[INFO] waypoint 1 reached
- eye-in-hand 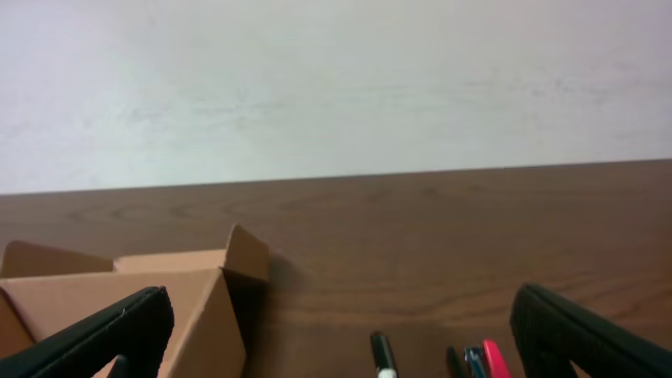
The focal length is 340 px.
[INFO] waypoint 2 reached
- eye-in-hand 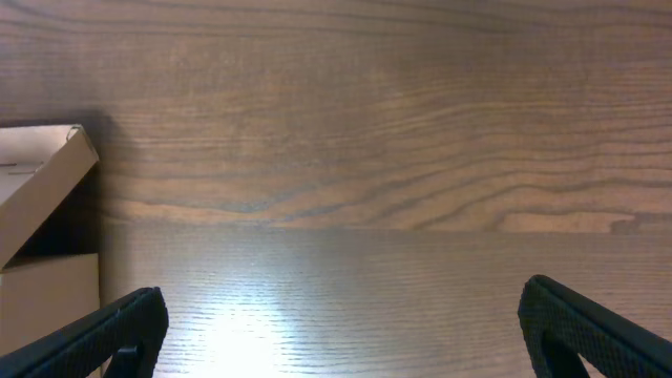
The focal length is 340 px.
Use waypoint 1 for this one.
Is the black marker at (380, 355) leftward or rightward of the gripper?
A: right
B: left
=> A: right
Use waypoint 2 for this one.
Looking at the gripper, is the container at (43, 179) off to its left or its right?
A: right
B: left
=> B: left
